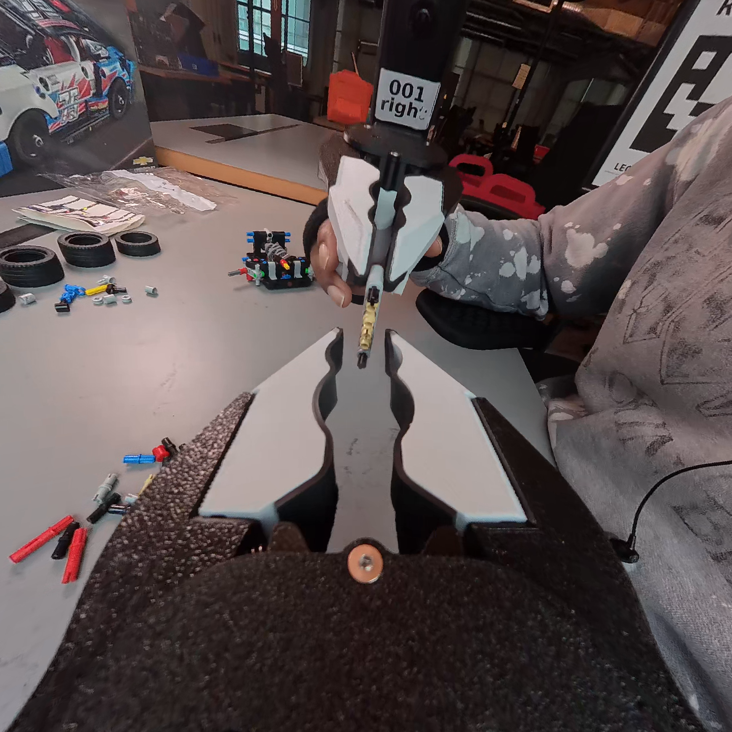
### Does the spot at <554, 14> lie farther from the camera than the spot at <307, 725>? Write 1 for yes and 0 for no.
1

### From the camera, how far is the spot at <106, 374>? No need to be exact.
0.23 m

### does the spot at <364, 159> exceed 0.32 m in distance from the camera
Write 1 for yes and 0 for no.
0

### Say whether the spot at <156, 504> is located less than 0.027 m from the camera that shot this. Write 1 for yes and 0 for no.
0

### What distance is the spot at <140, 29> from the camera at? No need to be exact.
2.13 m

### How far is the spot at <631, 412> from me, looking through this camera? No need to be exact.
0.21 m

